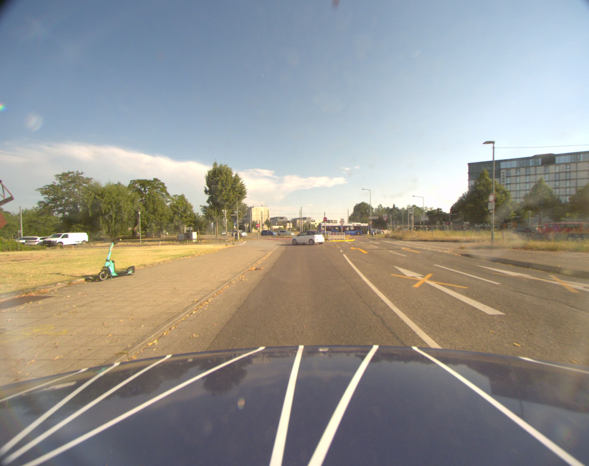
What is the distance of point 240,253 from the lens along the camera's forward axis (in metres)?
15.5

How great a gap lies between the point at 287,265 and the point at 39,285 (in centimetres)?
801

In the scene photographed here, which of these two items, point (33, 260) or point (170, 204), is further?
point (170, 204)

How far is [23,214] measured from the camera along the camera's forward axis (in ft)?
192

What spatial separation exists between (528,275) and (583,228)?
105 feet

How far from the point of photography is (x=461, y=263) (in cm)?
930

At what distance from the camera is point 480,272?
743 centimetres

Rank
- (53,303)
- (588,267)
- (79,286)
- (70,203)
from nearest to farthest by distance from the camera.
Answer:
1. (53,303)
2. (79,286)
3. (588,267)
4. (70,203)

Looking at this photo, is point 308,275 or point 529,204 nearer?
point 308,275

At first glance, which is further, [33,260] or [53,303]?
[33,260]

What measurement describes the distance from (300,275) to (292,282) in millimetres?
1124

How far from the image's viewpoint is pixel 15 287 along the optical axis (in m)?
6.20

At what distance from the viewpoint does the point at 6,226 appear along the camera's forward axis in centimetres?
1378

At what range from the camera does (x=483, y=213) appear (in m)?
49.7

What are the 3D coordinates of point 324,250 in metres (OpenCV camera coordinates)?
(2.37, 1.32, 17.06)

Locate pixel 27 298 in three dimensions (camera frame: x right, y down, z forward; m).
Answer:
(-6.13, 1.50, 5.29)

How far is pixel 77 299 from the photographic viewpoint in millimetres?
5459

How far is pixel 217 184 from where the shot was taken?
33430mm

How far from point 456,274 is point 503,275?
1331 millimetres

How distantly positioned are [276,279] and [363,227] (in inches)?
1900

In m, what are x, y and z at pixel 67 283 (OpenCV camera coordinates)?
(-6.70, 1.49, 6.76)

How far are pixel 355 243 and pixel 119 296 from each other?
21802 mm

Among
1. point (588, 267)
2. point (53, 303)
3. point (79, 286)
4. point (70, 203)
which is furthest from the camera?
point (70, 203)
